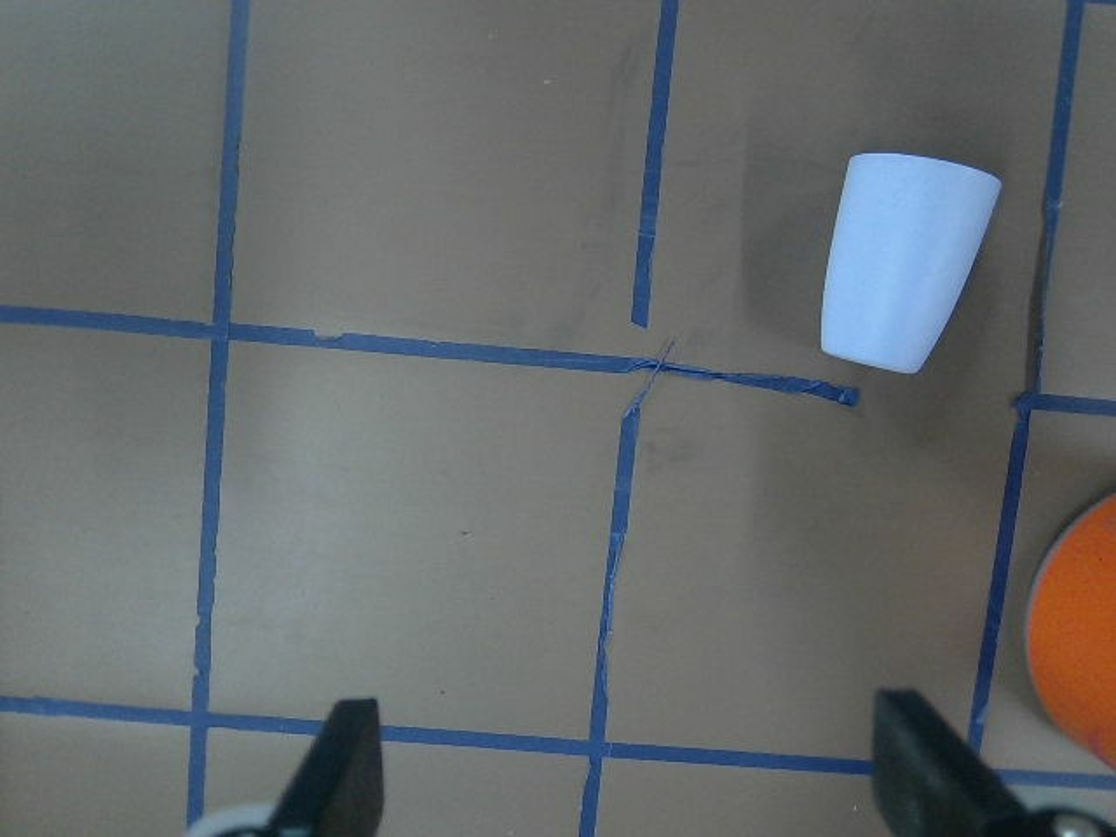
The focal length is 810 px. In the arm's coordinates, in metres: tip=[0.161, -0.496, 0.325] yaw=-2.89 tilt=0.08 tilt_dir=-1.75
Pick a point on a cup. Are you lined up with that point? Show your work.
Cup: pixel (912, 217)
Where the gripper would land: (569, 499)
Gap right in the picture ~ 0.176 m
Gap up in the picture ~ 0.149 m
Picture right, in the arm's axes = (cos(yaw), sin(yaw)) = (cos(-2.89), sin(-2.89)) = (-0.969, -0.249)
Picture up, in the arm's axes = (-sin(yaw), cos(yaw)) = (0.249, -0.969)
Move = gap right * picture right + gap up * picture up = 0.176 * (-0.969, -0.249) + 0.149 * (0.249, -0.969) = (-0.133, -0.188) m
Target = tip + move = (0.161, -0.496) + (-0.133, -0.188) = (0.028, -0.684) m
Distance to move = sqrt((-0.133)**2 + (-0.188)**2) = 0.230 m
Lined up (within 0.02 m)? 0.230 >= 0.02, so no
